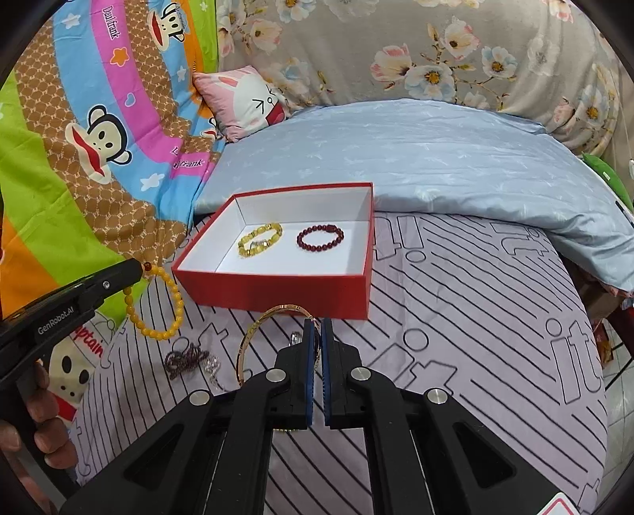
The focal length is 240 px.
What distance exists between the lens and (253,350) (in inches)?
9.47

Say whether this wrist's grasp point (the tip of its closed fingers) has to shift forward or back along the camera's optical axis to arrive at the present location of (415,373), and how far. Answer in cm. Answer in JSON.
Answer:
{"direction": "forward", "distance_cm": 6.5}

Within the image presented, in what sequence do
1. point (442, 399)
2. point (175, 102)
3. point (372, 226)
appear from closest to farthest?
point (442, 399)
point (372, 226)
point (175, 102)

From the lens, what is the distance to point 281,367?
83 millimetres

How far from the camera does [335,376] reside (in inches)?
3.15

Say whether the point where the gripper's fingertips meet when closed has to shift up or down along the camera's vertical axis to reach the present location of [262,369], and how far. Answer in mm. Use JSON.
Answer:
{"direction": "down", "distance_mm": 65}

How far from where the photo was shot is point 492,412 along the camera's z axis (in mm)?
144

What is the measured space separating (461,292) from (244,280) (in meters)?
0.234

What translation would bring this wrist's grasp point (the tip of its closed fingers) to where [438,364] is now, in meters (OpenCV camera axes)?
(0.110, 0.053, 0.065)

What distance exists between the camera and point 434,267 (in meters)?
0.278

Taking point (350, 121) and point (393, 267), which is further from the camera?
point (350, 121)

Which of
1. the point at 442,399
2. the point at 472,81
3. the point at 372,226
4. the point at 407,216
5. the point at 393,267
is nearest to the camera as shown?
the point at 442,399

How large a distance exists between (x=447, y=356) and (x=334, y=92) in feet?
3.635

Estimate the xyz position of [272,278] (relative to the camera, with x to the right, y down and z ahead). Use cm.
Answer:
(-4.2, 1.1, 22.3)

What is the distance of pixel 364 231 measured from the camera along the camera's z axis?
1.152 feet

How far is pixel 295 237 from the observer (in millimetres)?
371

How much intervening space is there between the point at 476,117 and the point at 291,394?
1075 mm

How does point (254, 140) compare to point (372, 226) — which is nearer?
point (372, 226)

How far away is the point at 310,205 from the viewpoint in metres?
0.372

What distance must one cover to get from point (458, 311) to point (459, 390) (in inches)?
3.43

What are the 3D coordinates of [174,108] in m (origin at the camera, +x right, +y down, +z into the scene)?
(-0.457, -0.503, 0.561)

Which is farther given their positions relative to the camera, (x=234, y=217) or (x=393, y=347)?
(x=234, y=217)

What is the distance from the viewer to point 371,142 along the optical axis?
549 mm

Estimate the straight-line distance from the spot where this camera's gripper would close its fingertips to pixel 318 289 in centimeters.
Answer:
9.5

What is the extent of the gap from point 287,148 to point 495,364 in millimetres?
639

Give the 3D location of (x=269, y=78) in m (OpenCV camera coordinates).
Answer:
(-0.226, -0.874, 0.881)

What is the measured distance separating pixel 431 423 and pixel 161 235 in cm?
55.7
